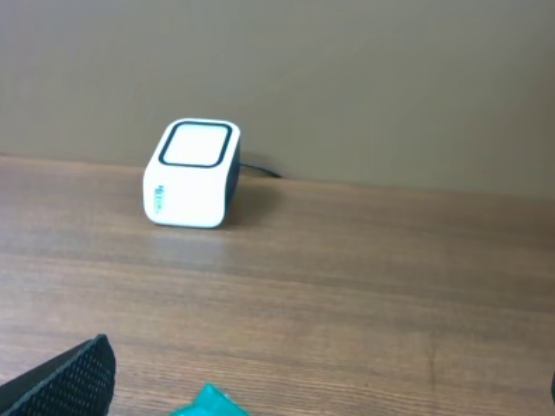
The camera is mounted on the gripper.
camera depth of point (31, 204) (m): 0.57
point (457, 263) distance to camera (m): 0.46
dist point (93, 69) to point (405, 347) (m): 0.53
